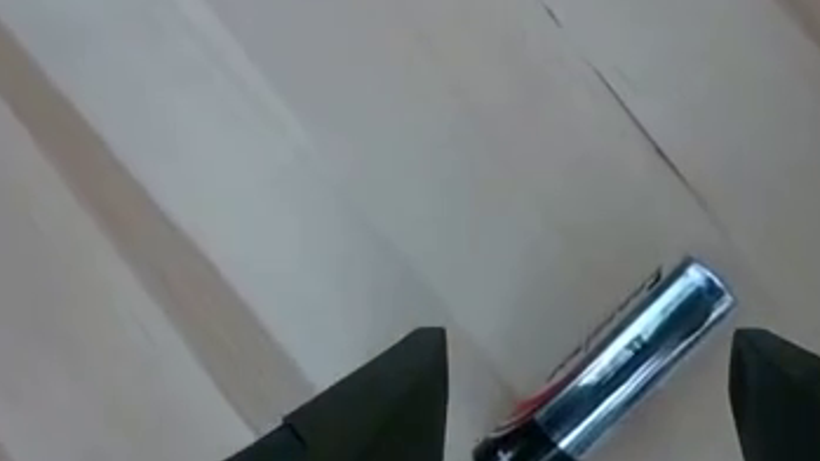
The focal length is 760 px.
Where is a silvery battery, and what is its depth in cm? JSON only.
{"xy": [609, 386], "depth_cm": 11.5}
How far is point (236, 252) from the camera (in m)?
0.134
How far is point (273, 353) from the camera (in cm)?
13.3
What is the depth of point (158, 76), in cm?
13.6
